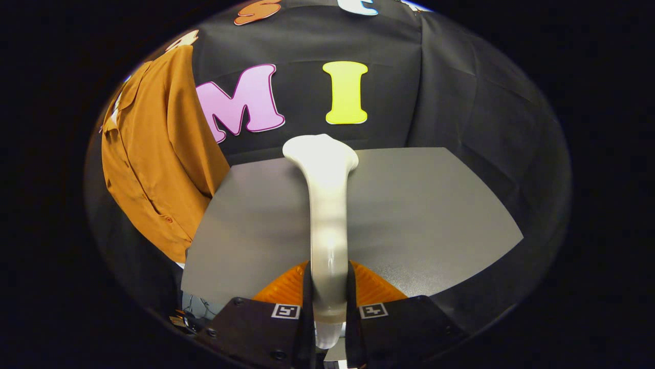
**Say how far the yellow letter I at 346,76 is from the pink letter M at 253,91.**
~13.2 inches

